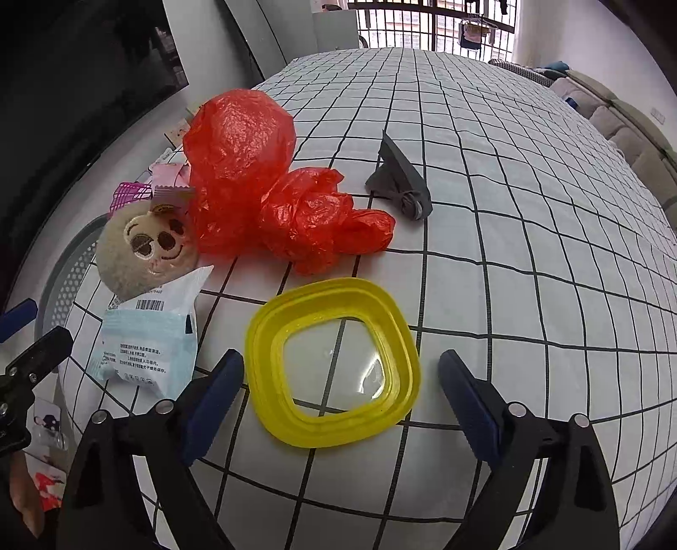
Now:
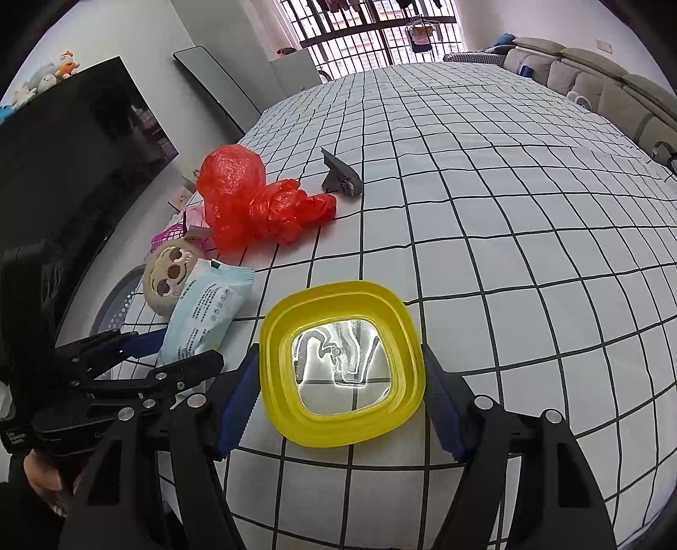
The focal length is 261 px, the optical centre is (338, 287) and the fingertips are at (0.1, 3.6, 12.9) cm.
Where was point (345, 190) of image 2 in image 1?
[407, 209]
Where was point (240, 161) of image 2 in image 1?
[261, 122]
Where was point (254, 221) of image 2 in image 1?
[265, 231]
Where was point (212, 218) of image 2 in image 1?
[197, 203]
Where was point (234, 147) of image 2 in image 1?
[255, 96]
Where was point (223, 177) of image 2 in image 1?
[226, 144]
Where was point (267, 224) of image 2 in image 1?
[285, 243]
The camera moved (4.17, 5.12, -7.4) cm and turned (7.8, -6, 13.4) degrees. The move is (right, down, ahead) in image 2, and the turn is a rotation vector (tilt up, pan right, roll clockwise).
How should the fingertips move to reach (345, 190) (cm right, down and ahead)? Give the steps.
In image 1: (407, 209)
Lens distortion: small
Corrected for the turn = (407, 209) rotated by (-7.8, 6, -13.4) degrees = (418, 228)
Parallax in x = 418 - 345 = 73 px
Pixels from centre = 418 - 338 = 80 px
Depth = (focal length * move right - pixels from centre * move ahead) / parallax = (261 * 4.17 - 80 * (-7.4)) / 73 = (1088.37 - (-592)) / 73 = 1680.37 / 73 = 23.0 cm
Right of the camera: about 0.6 cm
Down from the camera: about -9.0 cm
Offset = (right, down, depth) - fingertips = (0.6, -9.0, 23.0) - (0.1, 3.6, 12.9) = (0.5, -12.6, 10.1) cm
Between the fingers? no
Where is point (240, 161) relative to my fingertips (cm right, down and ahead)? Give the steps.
In image 1: (261, 122)
Lens distortion: too large to triangulate
Estimated depth: about 19.2 cm
Right of the camera: about -8.4 cm
Down from the camera: about -10.8 cm
Offset = (right, down, depth) - fingertips = (-8.4, -10.8, 19.2) - (0.1, 3.6, 12.9) = (-8.5, -14.4, 6.3) cm
Between the fingers? no
